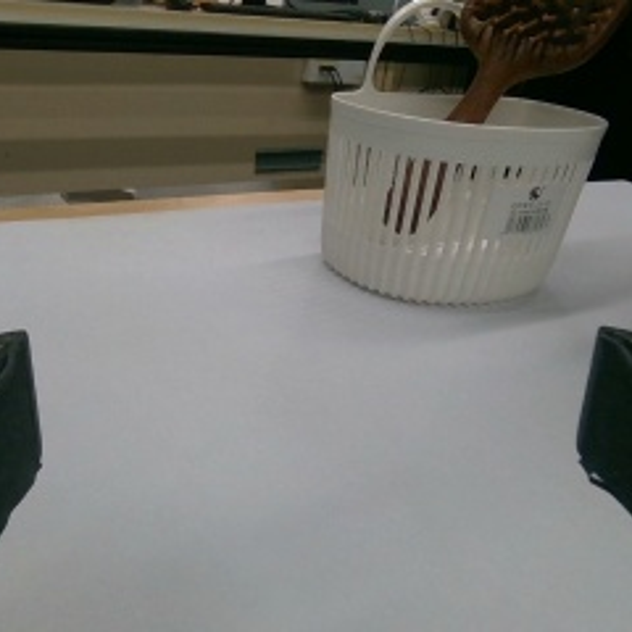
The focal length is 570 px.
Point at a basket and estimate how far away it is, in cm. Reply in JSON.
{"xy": [459, 198], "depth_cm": 29.4}
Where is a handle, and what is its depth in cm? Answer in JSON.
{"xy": [477, 101], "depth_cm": 34.6}
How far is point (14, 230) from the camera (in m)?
0.39
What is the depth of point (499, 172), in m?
0.28
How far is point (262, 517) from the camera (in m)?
0.19
